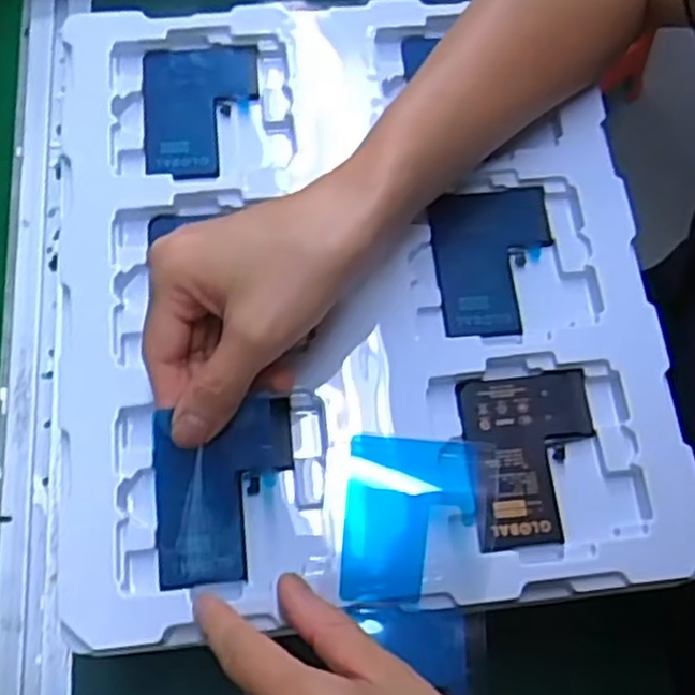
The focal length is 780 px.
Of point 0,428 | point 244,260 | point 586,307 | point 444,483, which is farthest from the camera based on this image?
point 0,428

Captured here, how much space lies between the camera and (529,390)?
366 millimetres

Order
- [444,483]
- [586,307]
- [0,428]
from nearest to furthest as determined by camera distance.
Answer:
[444,483] → [586,307] → [0,428]

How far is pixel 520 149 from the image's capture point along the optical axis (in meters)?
0.40

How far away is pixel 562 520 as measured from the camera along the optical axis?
0.35 m

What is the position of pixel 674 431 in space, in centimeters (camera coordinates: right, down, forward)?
(14.9, 3.8, 35.3)

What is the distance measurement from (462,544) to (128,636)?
145mm

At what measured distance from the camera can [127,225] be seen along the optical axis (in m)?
0.39

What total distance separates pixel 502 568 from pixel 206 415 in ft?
0.47

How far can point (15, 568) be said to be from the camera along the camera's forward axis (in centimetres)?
40.4

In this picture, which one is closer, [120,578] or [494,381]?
[120,578]

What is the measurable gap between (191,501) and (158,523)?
0.02 meters

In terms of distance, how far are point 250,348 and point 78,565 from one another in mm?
121

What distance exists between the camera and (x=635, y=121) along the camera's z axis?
0.99m

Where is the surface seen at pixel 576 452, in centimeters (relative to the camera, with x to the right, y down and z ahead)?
(10.6, 4.8, 35.8)

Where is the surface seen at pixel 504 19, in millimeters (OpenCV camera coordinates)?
(71, -148, 353)

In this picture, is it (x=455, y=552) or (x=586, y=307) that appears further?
(x=586, y=307)

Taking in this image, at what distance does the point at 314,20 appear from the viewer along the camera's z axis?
422 mm

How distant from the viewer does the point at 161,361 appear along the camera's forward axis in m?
0.32

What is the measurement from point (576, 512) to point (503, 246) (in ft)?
0.44

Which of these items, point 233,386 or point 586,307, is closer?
point 233,386

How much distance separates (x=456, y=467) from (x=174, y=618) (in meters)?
0.13

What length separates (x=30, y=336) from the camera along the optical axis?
0.45 metres
